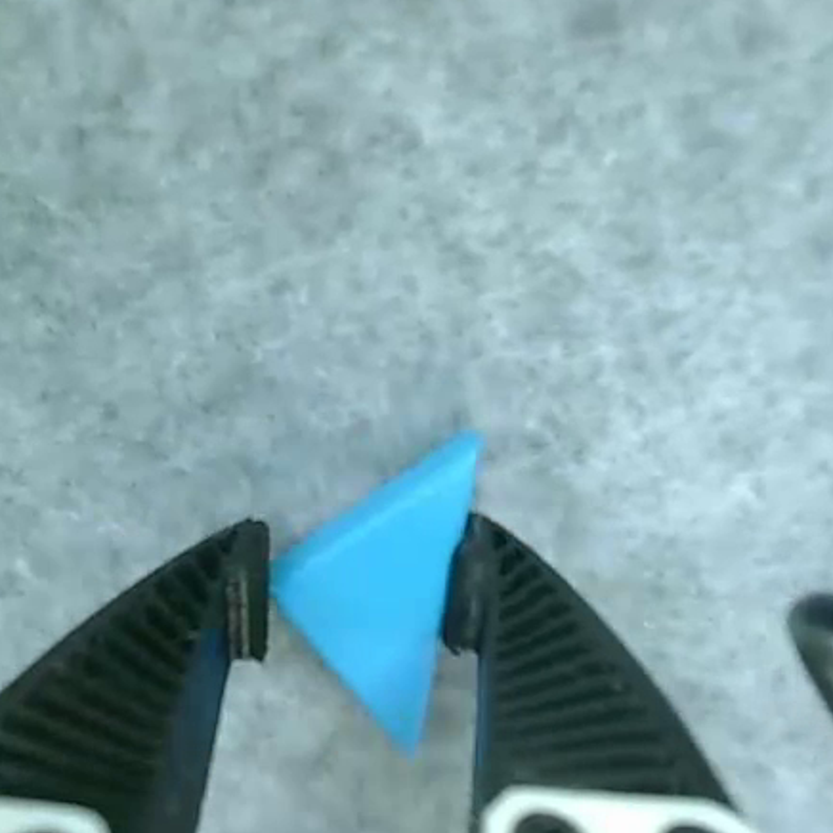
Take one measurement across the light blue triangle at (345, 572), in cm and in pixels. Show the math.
Real size ~ 2.2 cm
Edges: (279, 558), (445, 593)
Apparent size = sqrt((445 - 279)**2 + (593 - 558)**2) = 170 px
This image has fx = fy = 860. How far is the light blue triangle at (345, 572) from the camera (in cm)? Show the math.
Distance from the camera = focal length * real size / apparent size = 860 * 2.2 / 170 = 11.1 cm
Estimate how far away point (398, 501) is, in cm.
11.0
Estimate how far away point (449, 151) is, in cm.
10.4
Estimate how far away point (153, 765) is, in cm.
7.9
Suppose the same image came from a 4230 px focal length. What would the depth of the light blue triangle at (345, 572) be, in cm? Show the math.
Distance from the camera = focal length * real size / apparent size = 4230 * 2.2 / 170 = 54.7 cm
